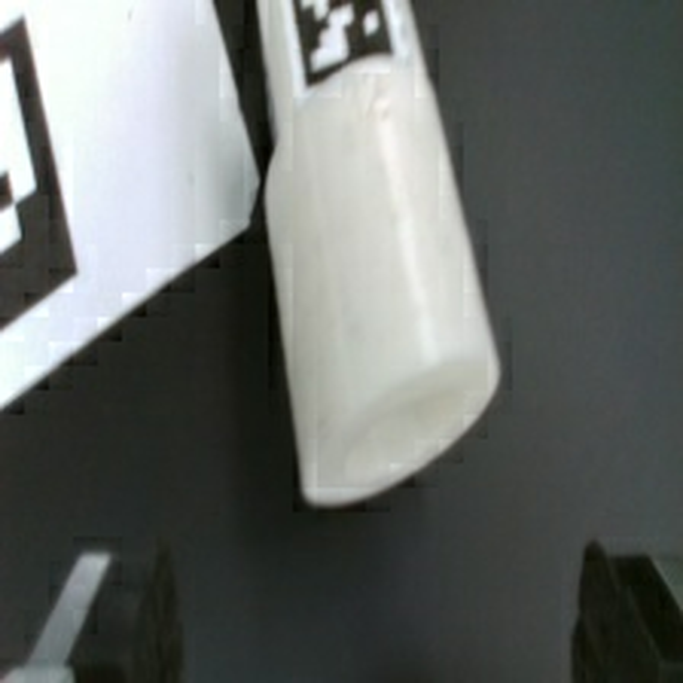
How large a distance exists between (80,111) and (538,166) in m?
0.129

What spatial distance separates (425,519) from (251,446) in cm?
4.6

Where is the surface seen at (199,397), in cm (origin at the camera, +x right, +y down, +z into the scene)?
(-3.8, 0.9, 12.5)

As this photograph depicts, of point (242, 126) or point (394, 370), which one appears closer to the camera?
point (394, 370)

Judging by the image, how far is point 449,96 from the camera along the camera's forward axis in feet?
0.467

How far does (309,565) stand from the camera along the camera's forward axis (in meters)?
0.121

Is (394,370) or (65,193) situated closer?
(394,370)

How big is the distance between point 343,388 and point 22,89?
0.354 feet

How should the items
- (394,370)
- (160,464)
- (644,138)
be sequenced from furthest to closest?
(644,138)
(160,464)
(394,370)

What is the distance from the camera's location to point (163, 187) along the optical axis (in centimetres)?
13.0

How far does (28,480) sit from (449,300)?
0.344 feet

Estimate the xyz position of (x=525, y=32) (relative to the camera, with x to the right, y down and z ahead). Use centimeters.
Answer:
(5.5, -5.2, 14.7)

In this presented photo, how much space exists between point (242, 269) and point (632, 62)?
12.3cm

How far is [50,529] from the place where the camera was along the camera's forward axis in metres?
0.118

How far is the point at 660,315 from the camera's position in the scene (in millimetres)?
137

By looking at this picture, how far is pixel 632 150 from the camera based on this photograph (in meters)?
0.144

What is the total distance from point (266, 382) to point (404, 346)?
0.054 m

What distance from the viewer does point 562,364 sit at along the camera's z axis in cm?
13.3

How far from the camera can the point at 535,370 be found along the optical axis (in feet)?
0.435

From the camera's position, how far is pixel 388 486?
11.5 centimetres

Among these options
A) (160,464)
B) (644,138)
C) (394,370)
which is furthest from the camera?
(644,138)

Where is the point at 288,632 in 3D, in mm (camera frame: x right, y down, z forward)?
(-14, 41, 119)

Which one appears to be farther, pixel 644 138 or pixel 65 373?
pixel 644 138
